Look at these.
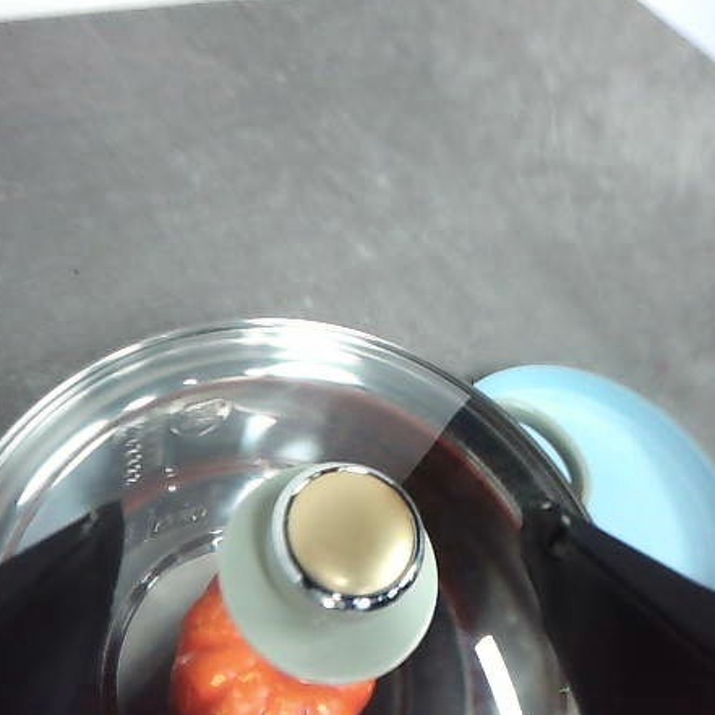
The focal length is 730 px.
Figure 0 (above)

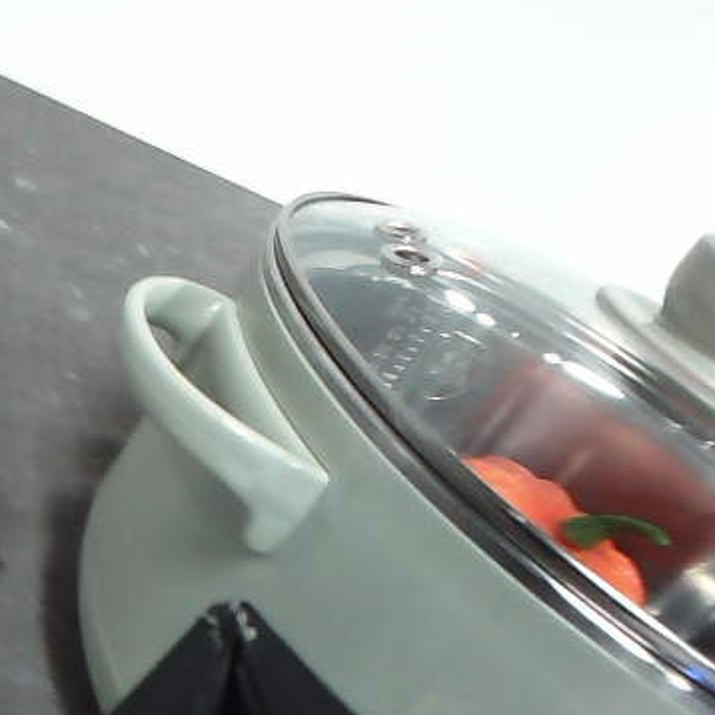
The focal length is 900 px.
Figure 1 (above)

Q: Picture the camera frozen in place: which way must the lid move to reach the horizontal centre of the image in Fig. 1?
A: Left
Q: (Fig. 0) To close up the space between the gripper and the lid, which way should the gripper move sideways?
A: Left
